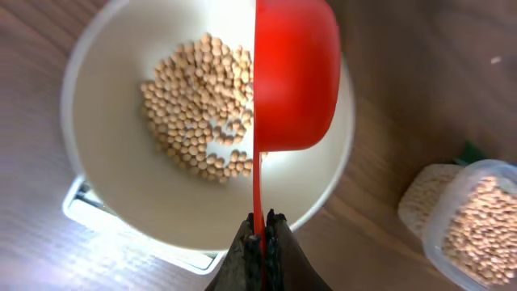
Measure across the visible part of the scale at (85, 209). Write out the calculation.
True span ≈ 15.2 cm
Opposite edges: (68, 193), (212, 270)
Apparent span = √((212 - 68)² + (270 - 193)²) = 163 px
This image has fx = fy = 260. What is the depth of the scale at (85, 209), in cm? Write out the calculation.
Depth = focal length · true span / apparent span = 260 · 15.2 / 163 = 24.2 cm
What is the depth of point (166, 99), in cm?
19.8
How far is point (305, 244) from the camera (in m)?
0.30
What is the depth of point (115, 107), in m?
0.17
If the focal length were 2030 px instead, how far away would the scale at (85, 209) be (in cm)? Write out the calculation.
Depth = focal length · true span / apparent span = 2030 · 15.2 / 163 = 189.3 cm
